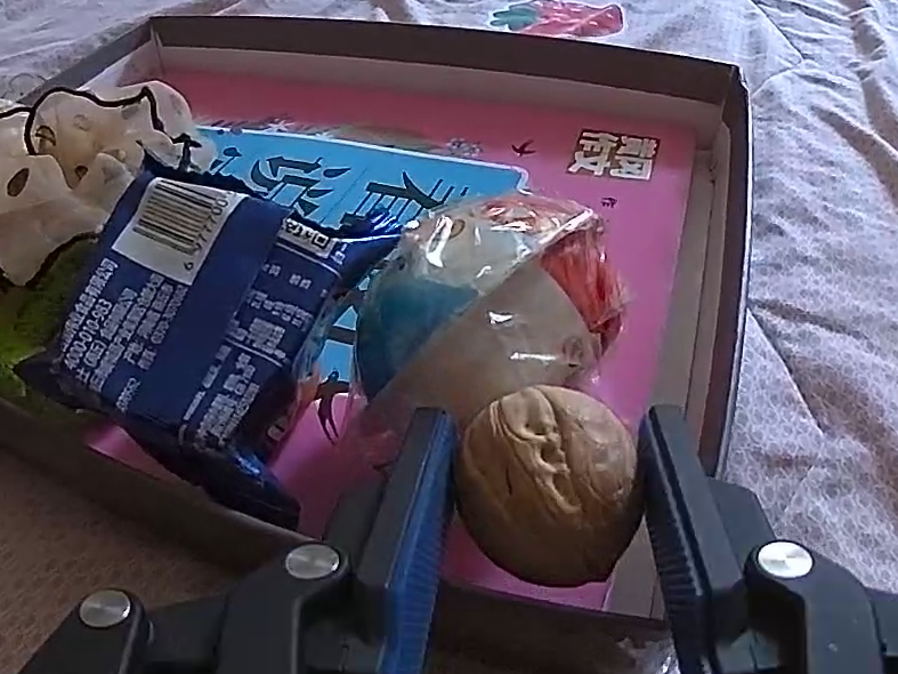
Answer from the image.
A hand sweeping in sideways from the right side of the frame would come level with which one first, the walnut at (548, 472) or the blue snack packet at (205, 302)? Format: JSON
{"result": "the walnut"}
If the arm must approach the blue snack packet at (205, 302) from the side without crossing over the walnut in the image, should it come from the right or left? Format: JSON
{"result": "left"}
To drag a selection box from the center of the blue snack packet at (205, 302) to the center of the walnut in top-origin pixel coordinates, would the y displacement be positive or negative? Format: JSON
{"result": "positive"}
